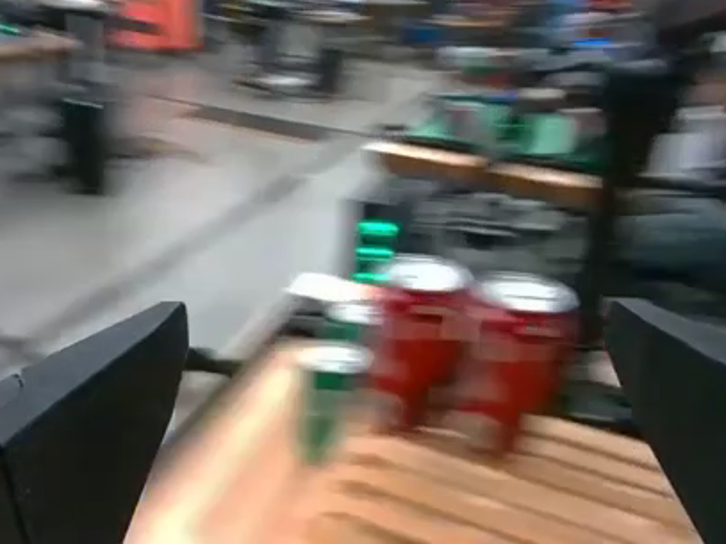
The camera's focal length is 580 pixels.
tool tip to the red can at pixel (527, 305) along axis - 0.239 meters
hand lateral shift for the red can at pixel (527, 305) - right 0.104 meters
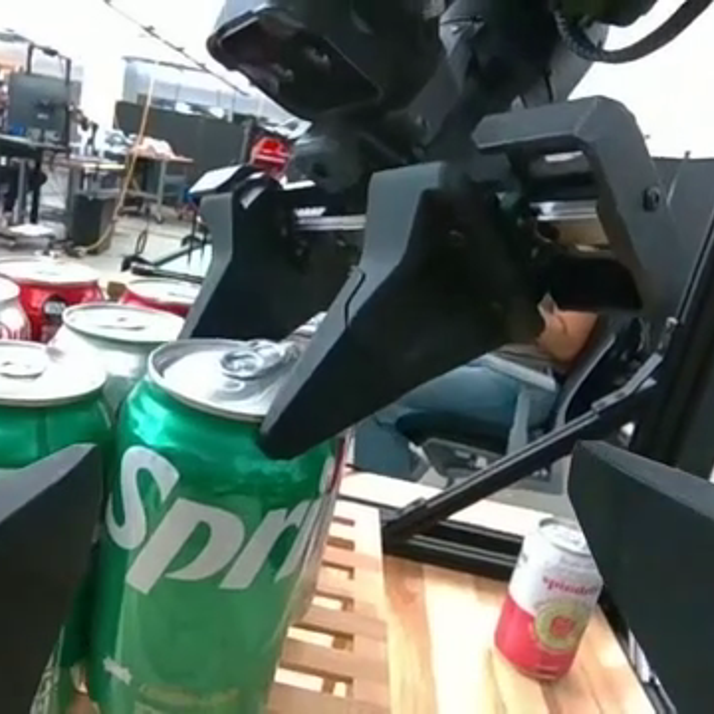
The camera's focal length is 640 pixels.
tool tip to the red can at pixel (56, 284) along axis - 0.218 meters
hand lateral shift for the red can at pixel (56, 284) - left 0.125 meters
